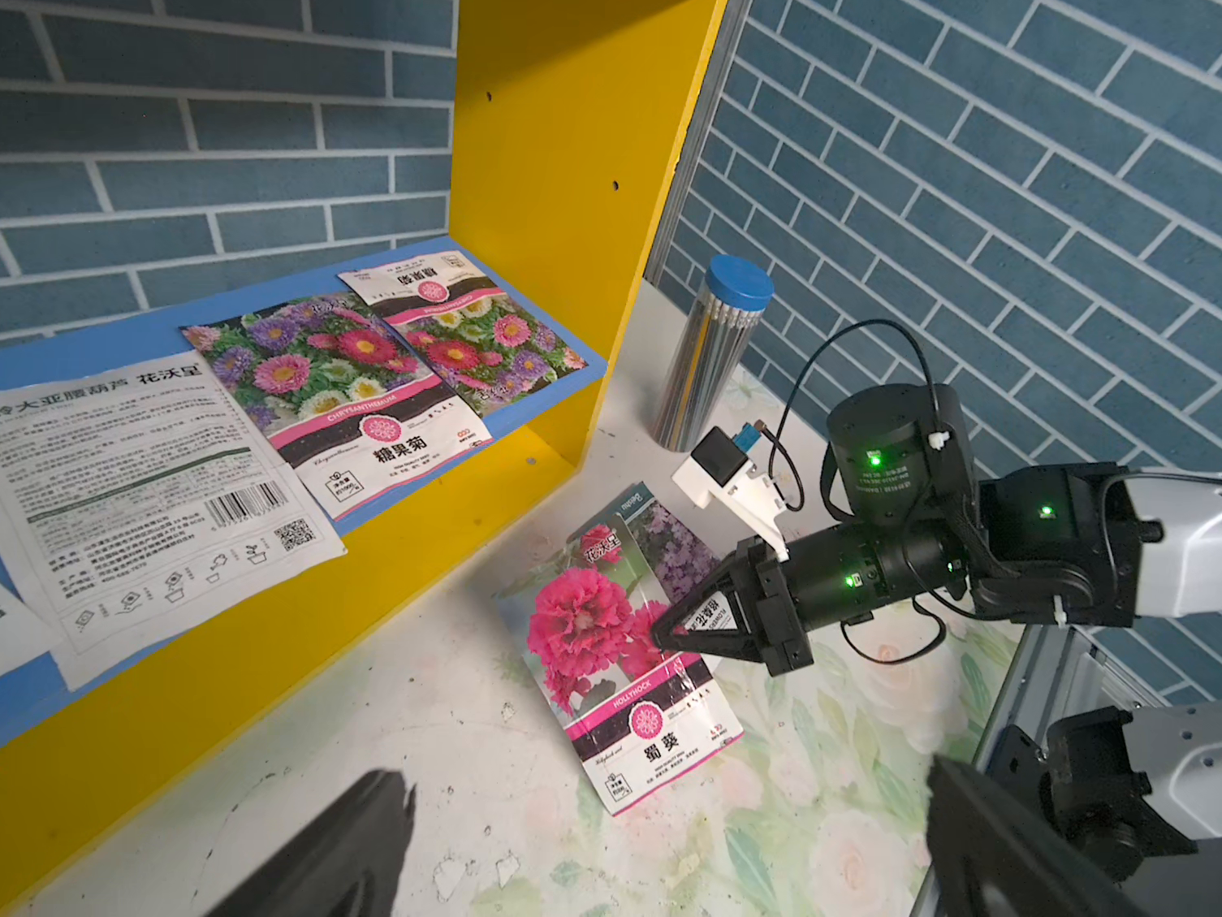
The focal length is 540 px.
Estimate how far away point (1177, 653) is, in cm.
61.7
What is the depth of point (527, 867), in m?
0.36
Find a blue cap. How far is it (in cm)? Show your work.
Pixel: (744, 289)
Edge pixels: (707, 275), (773, 291)
Size in pixels = sqrt((773 - 707)^2 + (291 - 275)^2) = 68 px
Physical size ≈ 6.7 cm
Distance from the camera = focal length * physical size / size in pixels = 540 * 6.7 / 68 = 53.2 cm
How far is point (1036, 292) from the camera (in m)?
0.59
